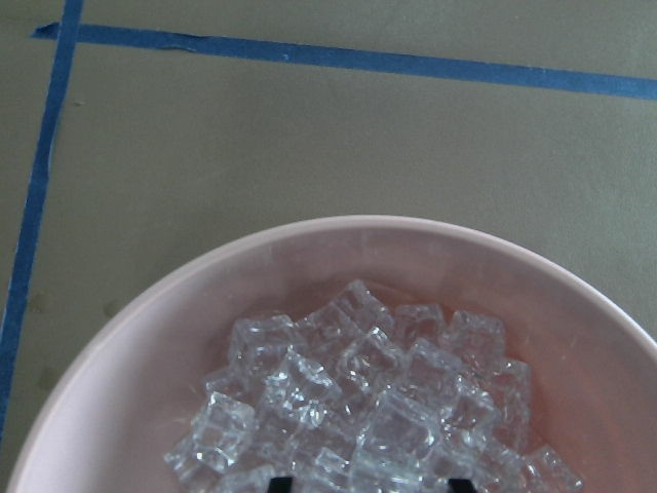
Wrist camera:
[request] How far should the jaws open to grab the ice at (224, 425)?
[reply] ~0.9 inches.
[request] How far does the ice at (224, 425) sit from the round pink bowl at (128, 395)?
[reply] ~1.5 inches.
